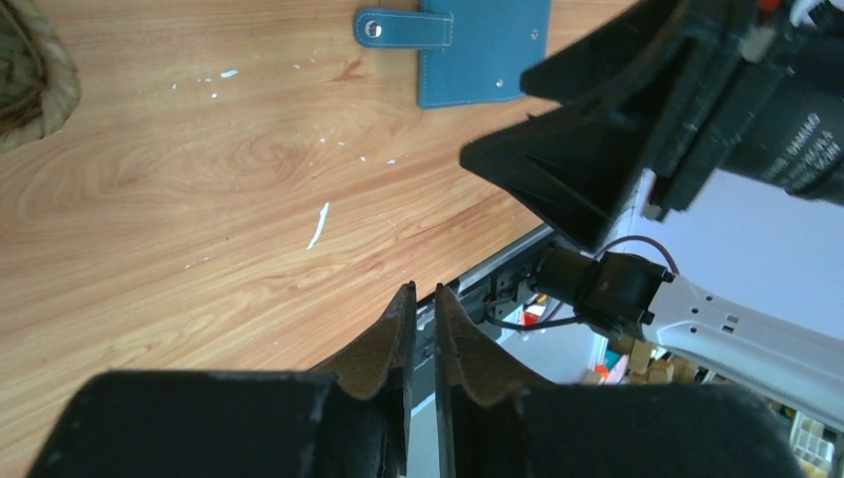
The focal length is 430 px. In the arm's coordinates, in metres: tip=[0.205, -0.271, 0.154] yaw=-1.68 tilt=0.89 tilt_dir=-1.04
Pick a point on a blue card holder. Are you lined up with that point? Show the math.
Blue card holder: pixel (479, 39)
Spot straight below the gripper: (245, 198)
Offset right in the image ≈ 0.190 m
Offset up in the image ≈ 0.089 m
Image right, in the arm's axes = (cos(yaw), sin(yaw)) = (cos(-1.68), sin(-1.68)) = (-0.109, -0.994)
Image up, in the arm's axes = (-sin(yaw), cos(yaw)) = (0.994, -0.109)
Move = offset right · image right + offset up · image up = 0.190 · (-0.109, -0.994) + 0.089 · (0.994, -0.109) = (0.068, -0.199) m
Target = tip + move = (0.205, -0.271) + (0.068, -0.199) = (0.273, -0.470) m
Length of the move = √(0.068² + (-0.199)²) = 0.210 m
Lined up (within 0.02 m)? 0.210 ≥ 0.02, so no
